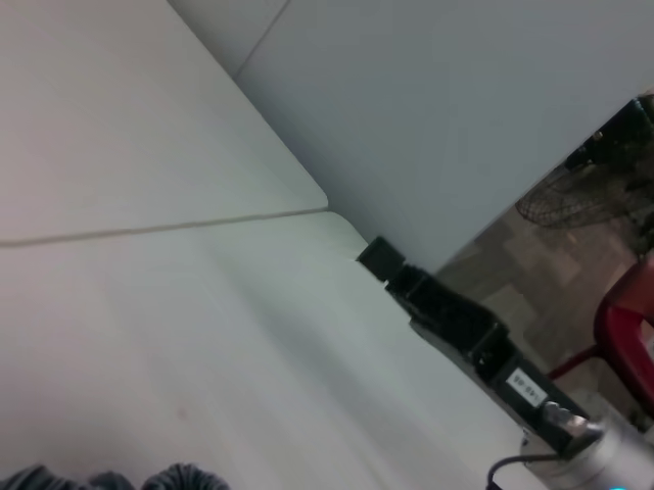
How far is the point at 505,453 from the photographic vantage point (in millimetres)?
614

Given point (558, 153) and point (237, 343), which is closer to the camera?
point (237, 343)

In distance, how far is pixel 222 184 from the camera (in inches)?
24.30

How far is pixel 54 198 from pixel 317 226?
30.2 cm

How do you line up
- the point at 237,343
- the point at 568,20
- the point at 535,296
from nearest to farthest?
1. the point at 237,343
2. the point at 568,20
3. the point at 535,296

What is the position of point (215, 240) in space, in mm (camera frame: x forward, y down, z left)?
(543, -7, 92)

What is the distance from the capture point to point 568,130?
669 millimetres

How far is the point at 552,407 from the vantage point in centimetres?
36.3

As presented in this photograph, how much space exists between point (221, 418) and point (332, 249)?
29.6 centimetres

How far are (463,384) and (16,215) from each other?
1.492 ft

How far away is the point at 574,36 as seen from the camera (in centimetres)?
64.7

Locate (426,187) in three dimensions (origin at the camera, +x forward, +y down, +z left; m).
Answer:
(0.750, -0.073, -0.128)

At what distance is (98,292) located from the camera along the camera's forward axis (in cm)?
41.5

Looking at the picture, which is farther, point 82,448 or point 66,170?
point 66,170

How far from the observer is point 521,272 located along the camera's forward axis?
2932 mm

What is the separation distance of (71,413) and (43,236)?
134 mm

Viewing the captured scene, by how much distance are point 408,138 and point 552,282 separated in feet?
8.140

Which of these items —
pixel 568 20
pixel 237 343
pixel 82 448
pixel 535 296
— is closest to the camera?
pixel 82 448

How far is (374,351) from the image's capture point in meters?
0.585

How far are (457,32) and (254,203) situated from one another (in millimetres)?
302

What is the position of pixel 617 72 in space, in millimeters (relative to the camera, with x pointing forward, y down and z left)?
(638, -178, -301)

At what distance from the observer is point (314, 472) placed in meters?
0.430
